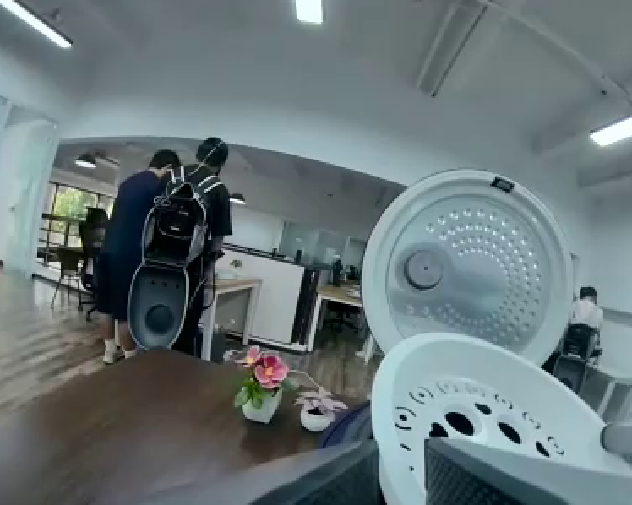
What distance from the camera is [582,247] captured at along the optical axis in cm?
216.1

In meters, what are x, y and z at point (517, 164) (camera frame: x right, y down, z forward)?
(2.364, -1.246, 2.527)

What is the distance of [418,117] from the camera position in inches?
117.89

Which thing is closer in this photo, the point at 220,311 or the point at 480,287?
the point at 480,287

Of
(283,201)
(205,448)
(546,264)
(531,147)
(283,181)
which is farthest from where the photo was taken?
(283,201)

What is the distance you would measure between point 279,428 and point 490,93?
3.20m

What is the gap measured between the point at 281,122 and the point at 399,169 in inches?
63.89

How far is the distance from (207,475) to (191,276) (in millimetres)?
1392

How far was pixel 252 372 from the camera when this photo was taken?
42.8cm

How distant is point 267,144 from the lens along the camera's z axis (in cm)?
335.8

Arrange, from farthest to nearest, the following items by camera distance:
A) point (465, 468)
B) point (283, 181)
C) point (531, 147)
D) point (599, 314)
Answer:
1. point (283, 181)
2. point (531, 147)
3. point (599, 314)
4. point (465, 468)

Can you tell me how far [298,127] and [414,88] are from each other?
1477mm

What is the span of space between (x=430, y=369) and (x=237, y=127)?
152.18 inches

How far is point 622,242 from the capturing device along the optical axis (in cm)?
155.7

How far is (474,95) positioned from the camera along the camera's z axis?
2.27m

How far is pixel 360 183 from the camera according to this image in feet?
11.18

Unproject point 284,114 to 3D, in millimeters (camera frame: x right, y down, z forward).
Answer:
(-466, -1790, 3363)

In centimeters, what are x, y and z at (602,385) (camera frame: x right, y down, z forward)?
(283.4, 124.0, 126.5)

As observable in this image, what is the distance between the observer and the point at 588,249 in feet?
6.71

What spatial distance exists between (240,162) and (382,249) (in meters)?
3.75

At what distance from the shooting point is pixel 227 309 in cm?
304.7

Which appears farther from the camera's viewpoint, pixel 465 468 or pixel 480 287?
pixel 480 287
